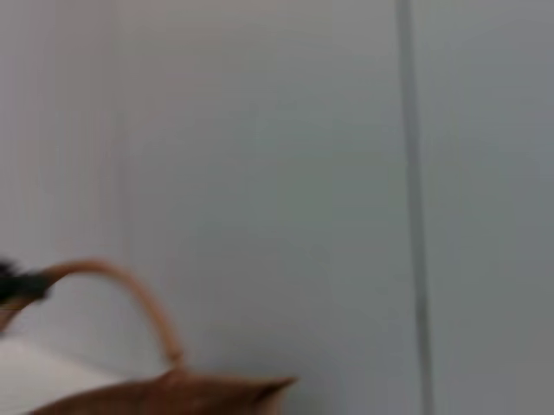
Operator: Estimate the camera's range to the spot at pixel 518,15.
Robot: 15.1 inches.
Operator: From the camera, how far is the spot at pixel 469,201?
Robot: I'd say 16.4 inches.
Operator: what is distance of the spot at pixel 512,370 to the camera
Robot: 16.3 inches.
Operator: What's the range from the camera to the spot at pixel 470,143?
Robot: The spot at pixel 470,143 sits about 16.2 inches away.
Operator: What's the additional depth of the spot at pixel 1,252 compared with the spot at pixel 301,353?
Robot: By about 10.6 inches.
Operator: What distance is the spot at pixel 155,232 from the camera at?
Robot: About 24.4 inches.
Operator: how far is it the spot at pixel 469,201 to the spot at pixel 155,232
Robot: Around 14.3 inches, point to point.
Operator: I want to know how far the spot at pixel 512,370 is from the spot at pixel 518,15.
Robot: I get 10.6 inches.
